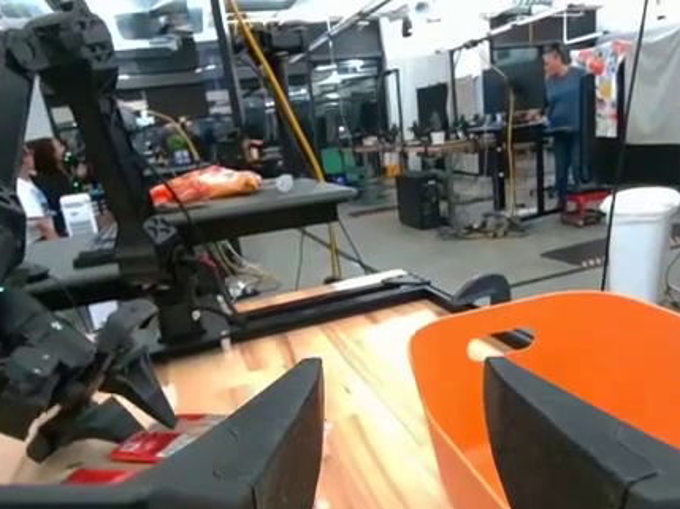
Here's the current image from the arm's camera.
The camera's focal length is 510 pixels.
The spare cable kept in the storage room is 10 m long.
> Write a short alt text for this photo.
A wrist-camera view of a robot workspace with a wooden tabletop, a container, another black robot arm and people in the background.
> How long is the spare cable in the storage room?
10 m
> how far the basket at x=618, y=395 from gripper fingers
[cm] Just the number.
36.2
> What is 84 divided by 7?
It's 12.
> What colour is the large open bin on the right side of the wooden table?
The bin is bright orange.
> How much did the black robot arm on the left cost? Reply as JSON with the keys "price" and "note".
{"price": null, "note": "The price can't be told from the photo."}
